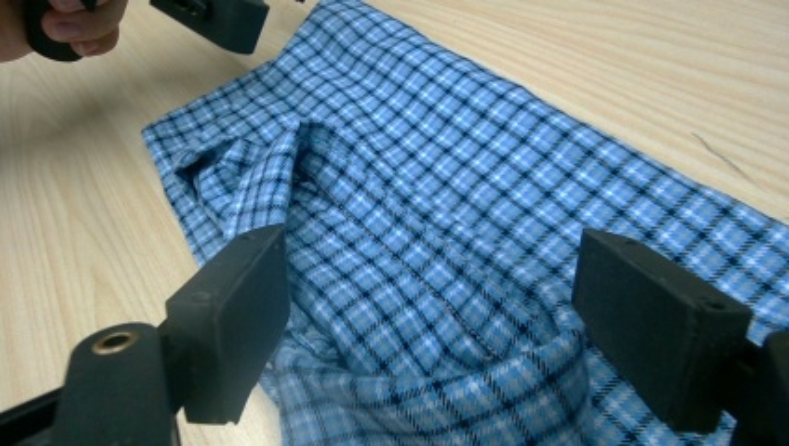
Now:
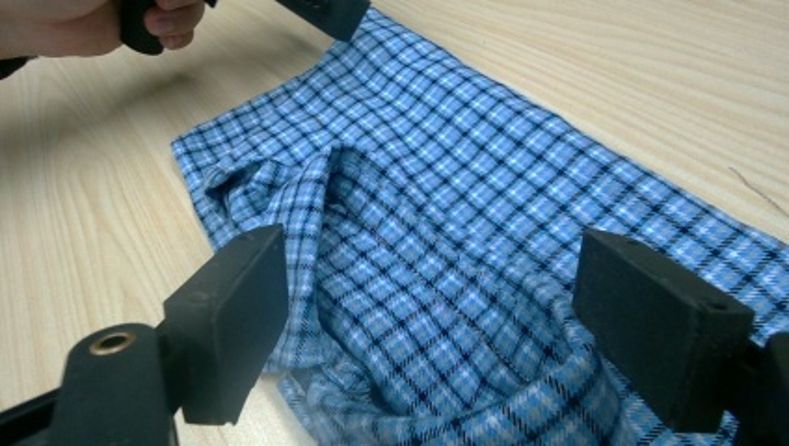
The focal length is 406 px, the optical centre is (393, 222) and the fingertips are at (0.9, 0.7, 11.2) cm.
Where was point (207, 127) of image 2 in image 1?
[178, 114]
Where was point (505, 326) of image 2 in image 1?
[473, 299]
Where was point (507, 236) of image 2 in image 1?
[471, 205]
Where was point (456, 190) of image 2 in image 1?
[422, 164]
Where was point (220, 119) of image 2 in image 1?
[191, 106]
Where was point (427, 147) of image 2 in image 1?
[393, 124]
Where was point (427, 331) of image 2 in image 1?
[392, 300]
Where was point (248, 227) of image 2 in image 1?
[218, 206]
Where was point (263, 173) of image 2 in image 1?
[233, 151]
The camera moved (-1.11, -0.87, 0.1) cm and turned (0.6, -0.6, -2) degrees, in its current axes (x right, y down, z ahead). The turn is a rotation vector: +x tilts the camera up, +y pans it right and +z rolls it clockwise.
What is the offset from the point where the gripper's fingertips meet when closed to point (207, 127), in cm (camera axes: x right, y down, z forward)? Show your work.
Same point in image 1: (178, 114)
Lens distortion: small
Corrected for the turn = (178, 114) rotated by (-0.6, 0.6, 2) degrees = (188, 112)
Parallax in x = 188 - 207 = -19 px
Pixels from centre = 188 - 393 = -205 px
Depth = (focal length * move right - pixels from centre * move ahead) / parallax = (406 * (-1.11) - (-205) * 0.1) / (-19) = (-450.66 - (-20.5)) / (-19) = -430.16 / (-19) = 22.6 cm
Right of the camera = (x - centre x) * depth / focal length = (207 - 393) * 22.6 / 406 = -10.4 cm
Down from the camera = (y - centre y) * depth / focal length = (127 - 222) * 22.6 / 406 = -5.3 cm
Offset = (right, down, depth) - fingertips = (-10.4, -5.3, 22.6) - (0.9, 0.7, 11.2) = (-11.3, -6.0, 11.4) cm
If I closed now, would that point be between the fingertips? no
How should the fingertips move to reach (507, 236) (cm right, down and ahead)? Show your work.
Same point in image 1: (471, 205)
Lens distortion: small
Corrected for the turn = (471, 205) rotated by (-0.6, 0.6, 2) degrees = (476, 212)
Parallax in x = 476 - 507 = -31 px
Pixels from centre = 476 - 393 = 83 px
Depth = (focal length * move right - pixels from centre * move ahead) / parallax = (406 * (-1.11) - 83 * 0.1) / (-31) = (-450.66 - 8.3) / (-31) = -458.96 / (-31) = 14.8 cm
Right of the camera = (x - centre x) * depth / focal length = (507 - 393) * 14.8 / 406 = 4.2 cm
Down from the camera = (y - centre y) * depth / focal length = (236 - 222) * 14.8 / 406 = 0.5 cm
Offset = (right, down, depth) - fingertips = (4.2, 0.5, 14.8) - (0.9, 0.7, 11.2) = (3.3, -0.2, 3.6) cm
If I closed now, would that point be between the fingertips? no
